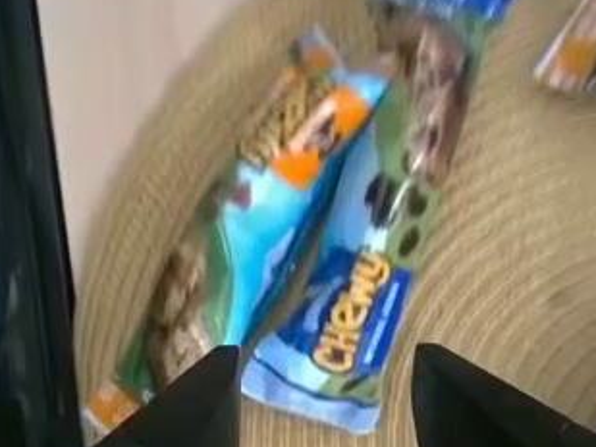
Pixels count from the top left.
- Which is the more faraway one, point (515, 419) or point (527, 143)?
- Point (527, 143).
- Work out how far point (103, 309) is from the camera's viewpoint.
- 0.203 meters.
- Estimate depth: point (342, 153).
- 0.173 meters.
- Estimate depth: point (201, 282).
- 0.169 meters.
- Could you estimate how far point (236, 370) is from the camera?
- 0.093 meters.
